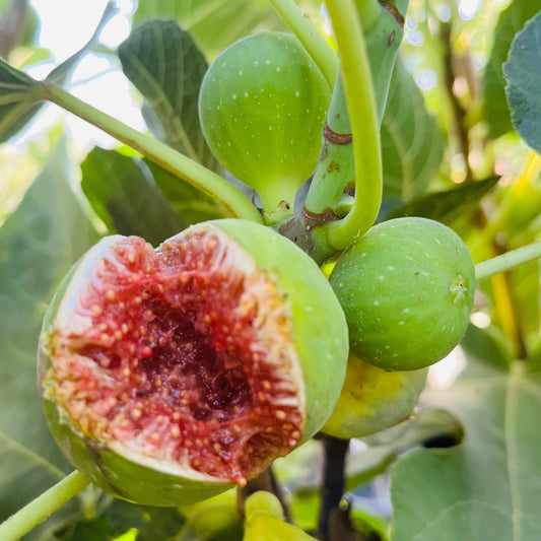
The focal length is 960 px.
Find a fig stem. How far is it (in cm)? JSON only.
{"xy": [155, 153], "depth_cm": 17.4}
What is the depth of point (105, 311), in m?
0.157
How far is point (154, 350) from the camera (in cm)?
16.4
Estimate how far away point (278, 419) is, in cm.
15.0
